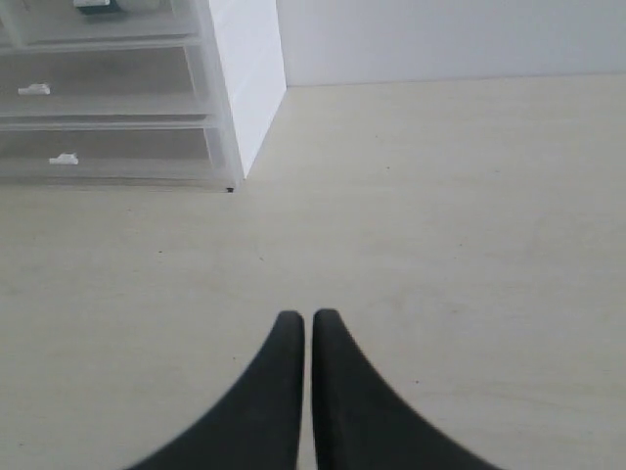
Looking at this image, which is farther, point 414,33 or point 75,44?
point 414,33

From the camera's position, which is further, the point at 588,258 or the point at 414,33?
the point at 414,33

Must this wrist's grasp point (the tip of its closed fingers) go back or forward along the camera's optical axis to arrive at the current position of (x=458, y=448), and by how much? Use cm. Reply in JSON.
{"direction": "back", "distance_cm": 5.5}

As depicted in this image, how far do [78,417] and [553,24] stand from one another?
64.3 centimetres

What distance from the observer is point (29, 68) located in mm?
453

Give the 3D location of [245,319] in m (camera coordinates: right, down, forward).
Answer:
(-0.047, 0.076, 0.349)

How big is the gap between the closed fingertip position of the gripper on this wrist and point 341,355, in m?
0.028

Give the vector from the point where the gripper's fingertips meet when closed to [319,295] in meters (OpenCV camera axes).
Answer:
(0.007, 0.028, 0.241)

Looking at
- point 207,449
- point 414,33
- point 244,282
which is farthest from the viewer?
point 414,33

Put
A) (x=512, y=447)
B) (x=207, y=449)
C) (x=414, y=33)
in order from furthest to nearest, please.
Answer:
(x=414, y=33)
(x=512, y=447)
(x=207, y=449)

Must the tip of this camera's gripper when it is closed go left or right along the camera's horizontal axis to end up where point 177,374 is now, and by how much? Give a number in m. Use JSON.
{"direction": "left", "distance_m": 0.087}

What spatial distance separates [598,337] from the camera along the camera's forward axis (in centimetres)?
30.9

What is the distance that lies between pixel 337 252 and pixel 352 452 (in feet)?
1.104

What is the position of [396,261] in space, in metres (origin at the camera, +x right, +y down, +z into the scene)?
(0.068, 0.037, 0.383)

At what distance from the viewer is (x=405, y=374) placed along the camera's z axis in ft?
0.986

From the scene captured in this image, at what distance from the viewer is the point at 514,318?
0.328 meters

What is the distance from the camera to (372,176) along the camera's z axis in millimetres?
487

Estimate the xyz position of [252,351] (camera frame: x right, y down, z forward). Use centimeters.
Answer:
(-3.9, 9.2, 32.6)

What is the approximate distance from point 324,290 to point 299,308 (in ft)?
0.082

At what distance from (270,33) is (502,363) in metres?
0.460

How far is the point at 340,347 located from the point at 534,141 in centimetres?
48.6

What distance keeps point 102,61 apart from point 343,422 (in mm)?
446

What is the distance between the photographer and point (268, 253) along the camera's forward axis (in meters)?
0.406

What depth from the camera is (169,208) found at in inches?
18.66

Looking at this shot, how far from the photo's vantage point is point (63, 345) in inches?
13.62

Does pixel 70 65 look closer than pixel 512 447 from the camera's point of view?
No

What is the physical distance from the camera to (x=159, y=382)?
1.029 feet
